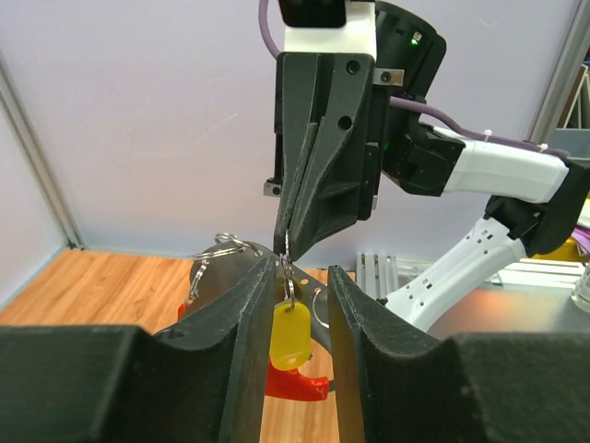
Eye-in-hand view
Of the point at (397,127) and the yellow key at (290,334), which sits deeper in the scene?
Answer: the point at (397,127)
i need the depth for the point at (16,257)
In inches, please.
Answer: 30 inches
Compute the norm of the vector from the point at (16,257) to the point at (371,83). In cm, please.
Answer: 88 centimeters
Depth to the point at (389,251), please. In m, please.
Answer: 0.85 meters
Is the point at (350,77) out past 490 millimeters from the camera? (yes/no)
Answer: no
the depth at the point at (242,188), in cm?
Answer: 79 centimeters
